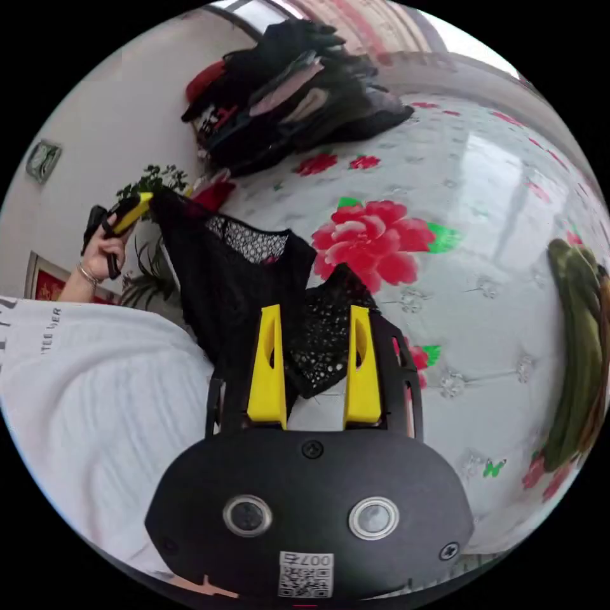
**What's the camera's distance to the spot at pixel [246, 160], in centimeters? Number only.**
52.9

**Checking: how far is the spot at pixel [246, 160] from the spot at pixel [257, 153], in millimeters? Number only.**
61

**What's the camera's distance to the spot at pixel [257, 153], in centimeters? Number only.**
49.7

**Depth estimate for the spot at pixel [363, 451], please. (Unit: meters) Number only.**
0.042

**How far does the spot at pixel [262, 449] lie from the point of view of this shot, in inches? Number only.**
1.7

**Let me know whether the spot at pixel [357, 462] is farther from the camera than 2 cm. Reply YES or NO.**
YES

